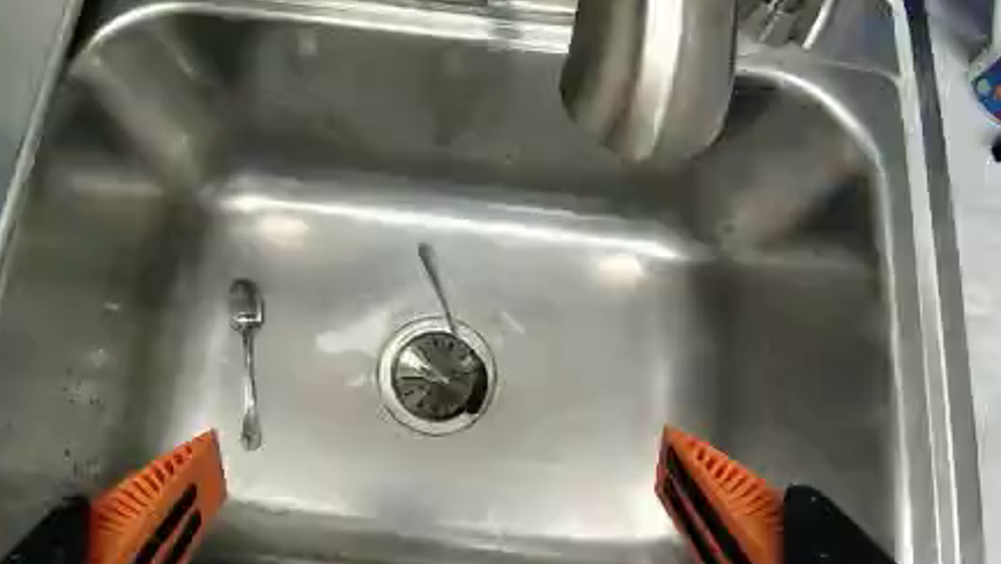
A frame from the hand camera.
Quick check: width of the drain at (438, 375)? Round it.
11 cm
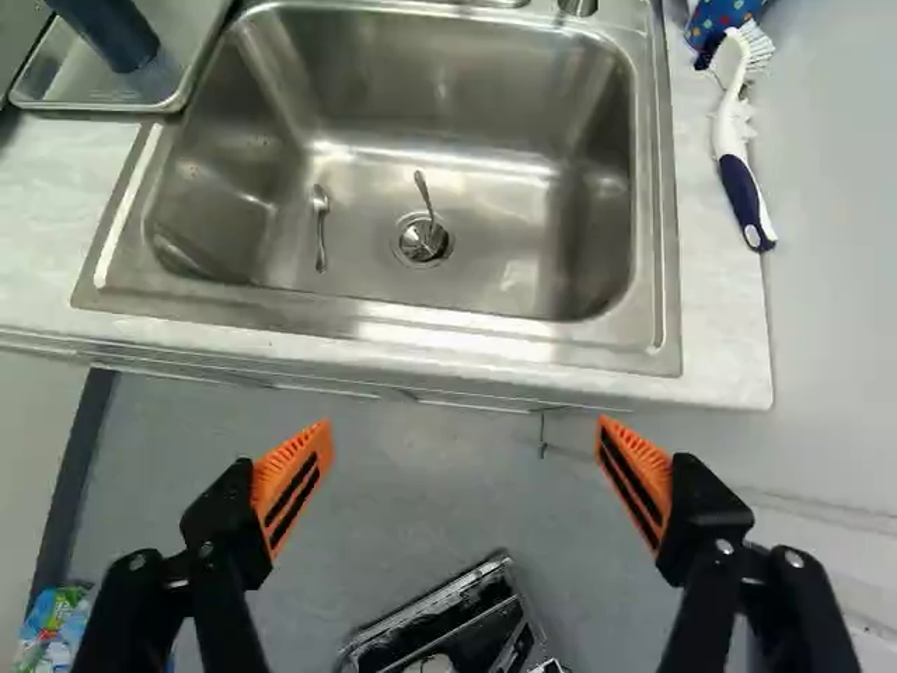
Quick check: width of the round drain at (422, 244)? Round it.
10 cm
